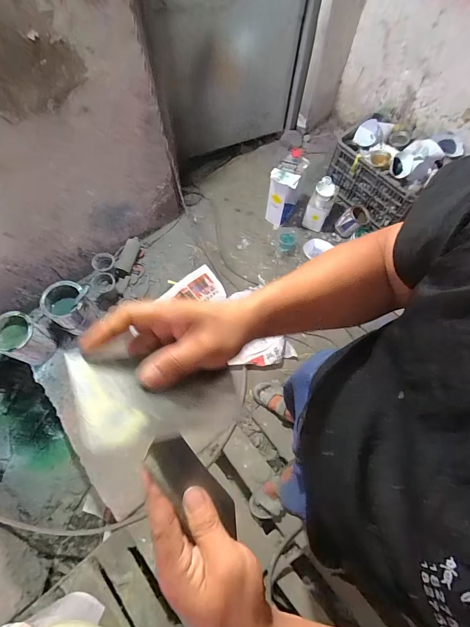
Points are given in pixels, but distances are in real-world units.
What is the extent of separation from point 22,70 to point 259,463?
144.0 centimetres

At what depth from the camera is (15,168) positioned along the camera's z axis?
95.5 cm

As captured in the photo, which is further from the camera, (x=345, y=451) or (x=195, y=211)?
(x=195, y=211)

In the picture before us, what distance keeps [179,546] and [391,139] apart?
1.945 metres

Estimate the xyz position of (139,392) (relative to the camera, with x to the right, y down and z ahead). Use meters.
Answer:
(-0.077, 0.064, 0.260)

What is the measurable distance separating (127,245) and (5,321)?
60.1 cm

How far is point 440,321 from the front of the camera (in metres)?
0.235

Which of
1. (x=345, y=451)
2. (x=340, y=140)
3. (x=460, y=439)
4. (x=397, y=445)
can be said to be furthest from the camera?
(x=340, y=140)

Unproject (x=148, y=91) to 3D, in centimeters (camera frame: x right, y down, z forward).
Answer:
(-28.2, -72.2, 105.2)

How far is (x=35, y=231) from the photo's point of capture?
1.190m

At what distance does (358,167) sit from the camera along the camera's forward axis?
158.8 centimetres

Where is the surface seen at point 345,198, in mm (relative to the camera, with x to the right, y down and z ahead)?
(612, -639, 1788)

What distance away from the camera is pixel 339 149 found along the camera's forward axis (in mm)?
1627

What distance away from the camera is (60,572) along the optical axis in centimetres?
130.7

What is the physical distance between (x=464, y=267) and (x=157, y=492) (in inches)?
10.78

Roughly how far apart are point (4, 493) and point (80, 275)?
968 millimetres

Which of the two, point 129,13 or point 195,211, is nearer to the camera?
point 129,13

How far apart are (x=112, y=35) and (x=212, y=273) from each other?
0.909 metres

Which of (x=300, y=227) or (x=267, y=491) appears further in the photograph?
(x=300, y=227)

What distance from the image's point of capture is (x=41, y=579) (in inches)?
48.33

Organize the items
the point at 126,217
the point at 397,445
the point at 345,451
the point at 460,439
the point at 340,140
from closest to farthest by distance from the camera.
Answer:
the point at 460,439, the point at 397,445, the point at 345,451, the point at 126,217, the point at 340,140

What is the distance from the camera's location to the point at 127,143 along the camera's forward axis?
1170mm

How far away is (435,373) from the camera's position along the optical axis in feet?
0.785
